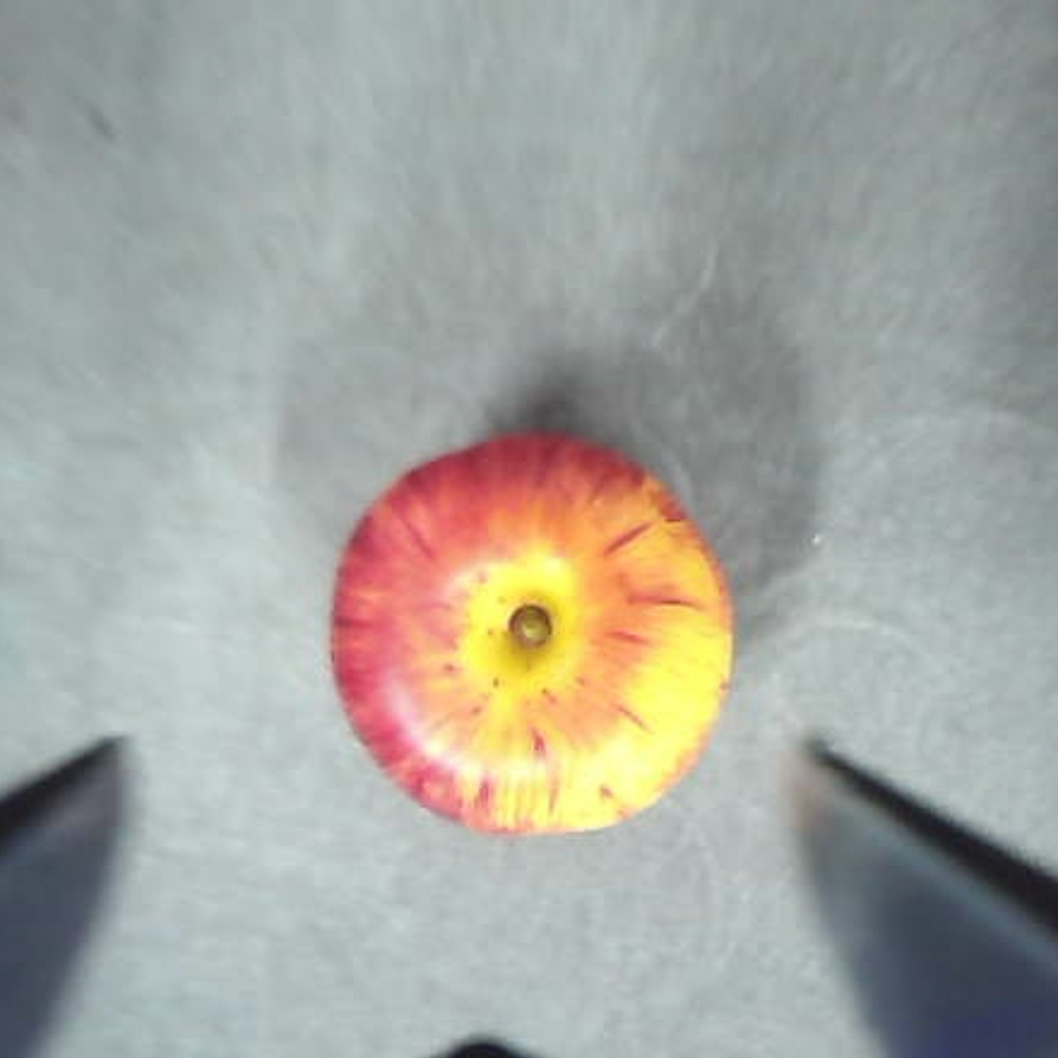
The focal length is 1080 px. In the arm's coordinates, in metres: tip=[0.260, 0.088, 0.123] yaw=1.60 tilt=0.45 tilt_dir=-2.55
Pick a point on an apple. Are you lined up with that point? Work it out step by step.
Apple: at (532, 607)
Where the gripper would land: (535, 714)
Offset right in the picture ~ 0.000 m
Offset up in the picture ~ 0.018 m
Picture right, in the arm's axes = (cos(yaw), sin(yaw)) = (cos(1.60), sin(1.60)) = (-0.029, 1.000)
Picture up, in the arm's axes = (-sin(yaw), cos(yaw)) = (-1.000, -0.029)
Move = offset right * picture right + offset up * picture up = 0.000 * (-0.029, 1.000) + 0.018 * (-1.000, -0.029) = (-0.018, -0.001) m
Target = tip + move = (0.260, 0.088) + (-0.018, -0.001) = (0.242, 0.087) m
Length of the move = sqrt((-0.018)**2 + (-0.001)**2) = 0.018 m
Lined up (within 0.02 m)? 0.018 < 0.02, so yes
